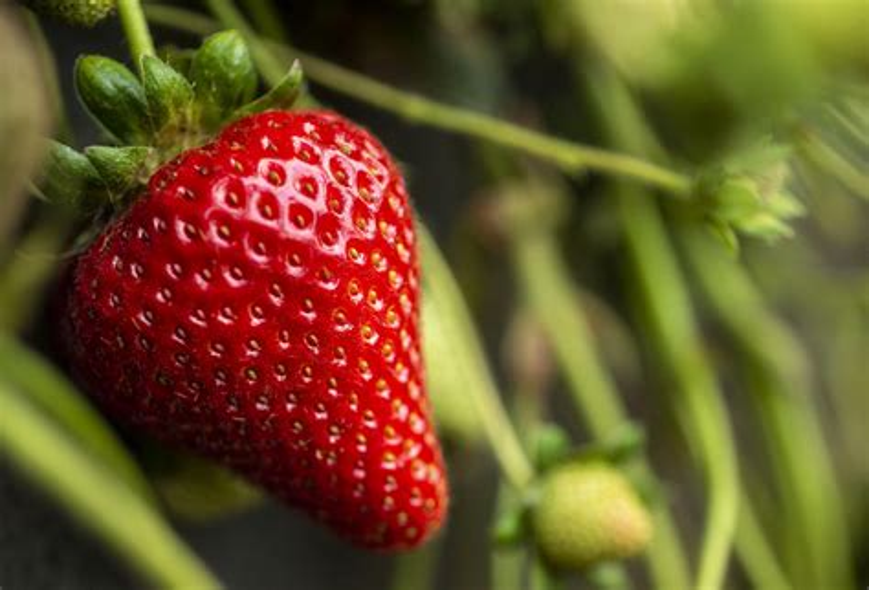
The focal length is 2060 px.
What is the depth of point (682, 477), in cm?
33.1
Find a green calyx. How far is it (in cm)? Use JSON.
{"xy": [156, 116], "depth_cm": 19.3}
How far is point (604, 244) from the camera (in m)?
0.318
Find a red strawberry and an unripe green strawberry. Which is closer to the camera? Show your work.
Red strawberry: pixel (274, 321), depth ≈ 19.5 cm
Unripe green strawberry: pixel (589, 517), depth ≈ 23.3 cm
Comparison: 19.5 < 23.3
Answer: red strawberry
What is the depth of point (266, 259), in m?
0.194
